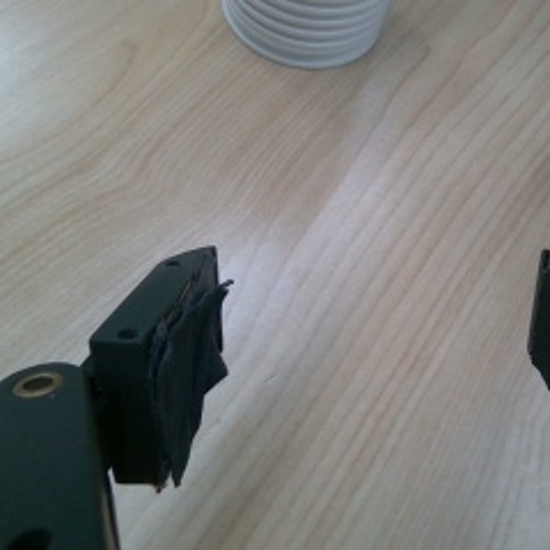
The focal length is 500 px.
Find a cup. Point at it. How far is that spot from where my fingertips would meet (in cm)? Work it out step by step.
Where the fingertips would meet: at (372, 284), depth ≈ 11.2 cm
Cup: at (305, 33), depth ≈ 19.8 cm
Ahead = object depth - fingertip depth = 19.8 - 11.2 = 8.6 cm
Right of the fingertips ≈ -1.9 cm
Down from the fingertips ≈ -9.9 cm
Distance = √(ahead² + right² + down²) = √(8.6² + (-1.9)² + (-9.9)²) = 13.3 cm
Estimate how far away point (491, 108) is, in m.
0.22
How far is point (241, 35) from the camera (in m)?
0.21
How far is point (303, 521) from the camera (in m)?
0.14
